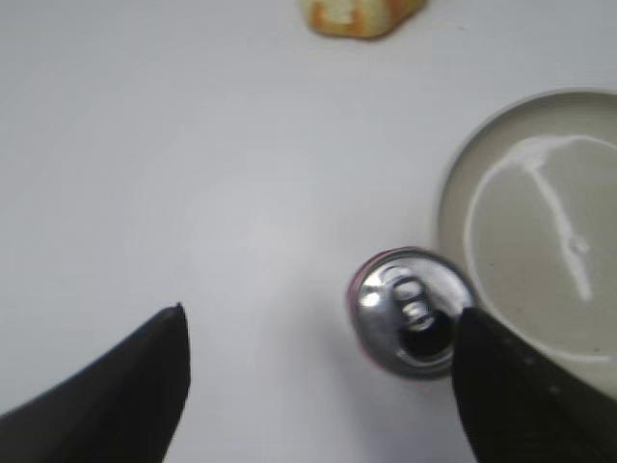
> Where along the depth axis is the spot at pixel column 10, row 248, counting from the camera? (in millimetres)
360
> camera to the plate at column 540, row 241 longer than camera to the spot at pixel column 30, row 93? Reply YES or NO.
NO
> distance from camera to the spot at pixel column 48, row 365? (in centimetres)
34.6
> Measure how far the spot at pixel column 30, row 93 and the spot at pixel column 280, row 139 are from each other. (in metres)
0.203
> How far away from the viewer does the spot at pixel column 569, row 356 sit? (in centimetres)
30.4
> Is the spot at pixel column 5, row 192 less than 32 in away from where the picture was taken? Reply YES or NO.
YES
